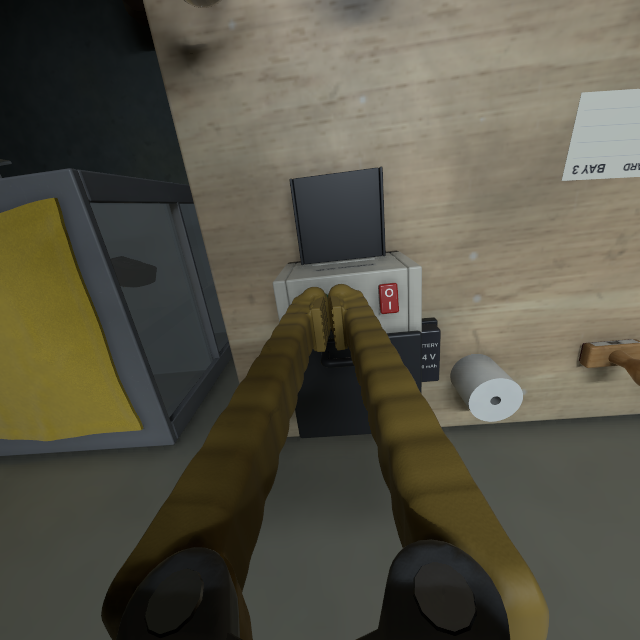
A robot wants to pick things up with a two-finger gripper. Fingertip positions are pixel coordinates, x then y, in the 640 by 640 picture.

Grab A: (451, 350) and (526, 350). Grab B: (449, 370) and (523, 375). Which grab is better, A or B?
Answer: B

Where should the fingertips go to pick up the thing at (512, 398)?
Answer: [[454, 403], [512, 365]]

